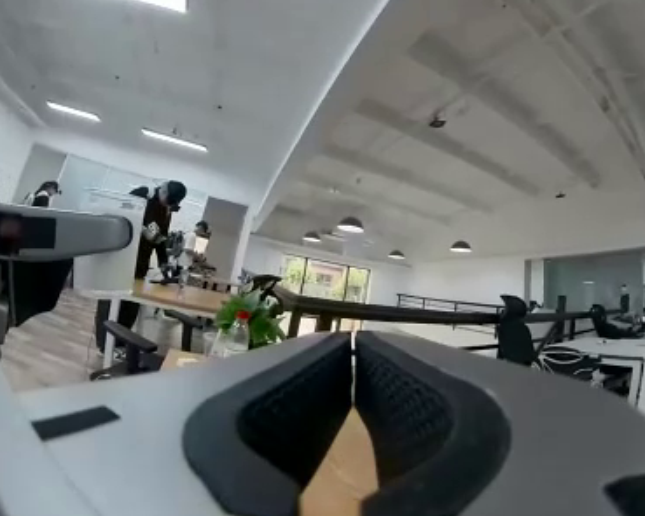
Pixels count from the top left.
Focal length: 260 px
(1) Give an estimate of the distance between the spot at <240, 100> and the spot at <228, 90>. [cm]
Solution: 29.9 cm
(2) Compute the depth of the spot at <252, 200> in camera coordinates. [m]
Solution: 5.821 m
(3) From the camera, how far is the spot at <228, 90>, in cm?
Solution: 367.4 cm
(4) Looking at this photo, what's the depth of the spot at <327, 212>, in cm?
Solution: 824.6 cm
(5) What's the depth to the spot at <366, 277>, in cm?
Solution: 898.0 cm
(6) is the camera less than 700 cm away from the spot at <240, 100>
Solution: yes
